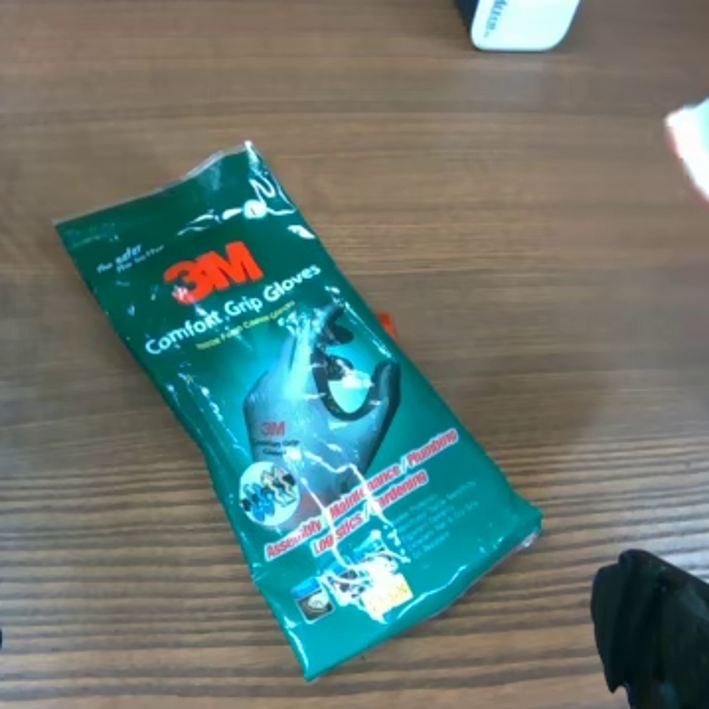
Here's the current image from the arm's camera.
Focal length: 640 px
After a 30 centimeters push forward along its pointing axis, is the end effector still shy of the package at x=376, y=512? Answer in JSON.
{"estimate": false}
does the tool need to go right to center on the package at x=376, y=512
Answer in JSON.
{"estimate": true}
